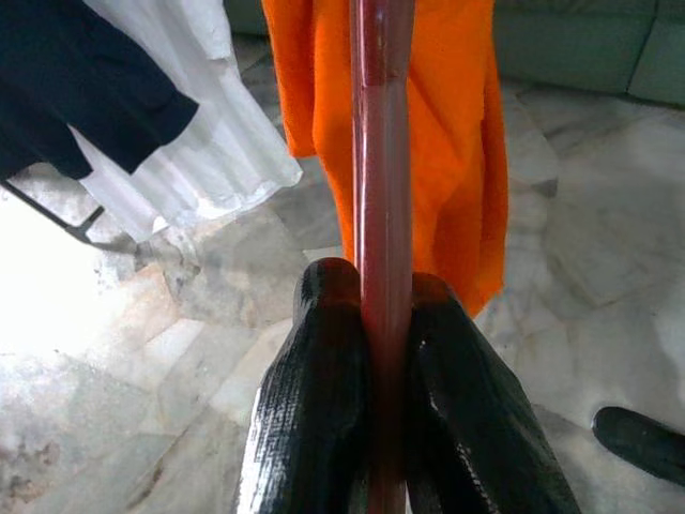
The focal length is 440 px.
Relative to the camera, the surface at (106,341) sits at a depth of 0.975 metres.
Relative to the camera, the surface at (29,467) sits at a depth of 0.865 metres.
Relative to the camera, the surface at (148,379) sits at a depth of 0.896 metres.
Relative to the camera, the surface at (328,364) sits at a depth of 0.062 metres.
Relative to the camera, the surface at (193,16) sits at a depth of 0.684 metres.
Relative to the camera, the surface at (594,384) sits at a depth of 0.689 metres.
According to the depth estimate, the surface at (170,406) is 0.852 metres from the camera.
